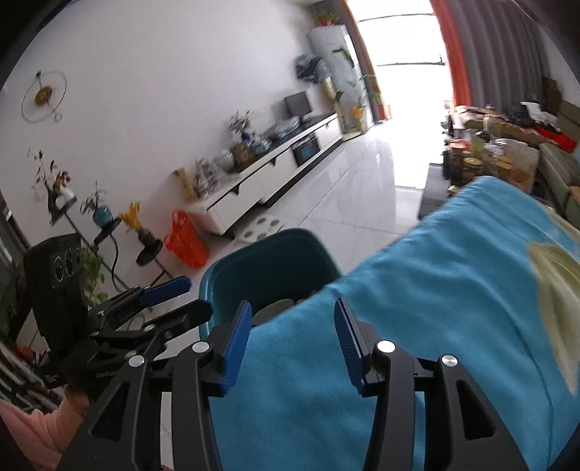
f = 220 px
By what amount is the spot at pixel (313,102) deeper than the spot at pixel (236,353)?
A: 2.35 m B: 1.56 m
A

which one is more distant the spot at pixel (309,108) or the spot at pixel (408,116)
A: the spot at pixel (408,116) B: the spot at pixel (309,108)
A

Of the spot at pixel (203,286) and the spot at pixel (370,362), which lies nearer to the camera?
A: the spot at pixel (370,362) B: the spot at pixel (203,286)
A

